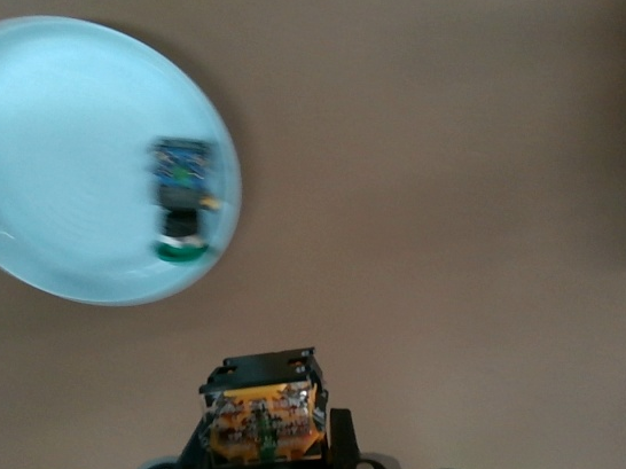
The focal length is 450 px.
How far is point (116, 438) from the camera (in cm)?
41.6
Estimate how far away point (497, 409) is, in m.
0.452
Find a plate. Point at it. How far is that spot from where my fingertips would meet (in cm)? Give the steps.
Where the fingertips would meet: at (277, 434), depth ≈ 16.4 cm
Plate: at (55, 106), depth ≈ 27.5 cm
Ahead = object depth - fingertip depth = 27.5 - 16.4 = 11.1 cm
Right of the fingertips ≈ -14.5 cm
Down from the fingertips ≈ -16.2 cm
Total distance = √(ahead² + right² + down²) = √(11.1² + (-14.5)² + (-16.2)²) = 24.4 cm
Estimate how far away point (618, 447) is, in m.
0.500
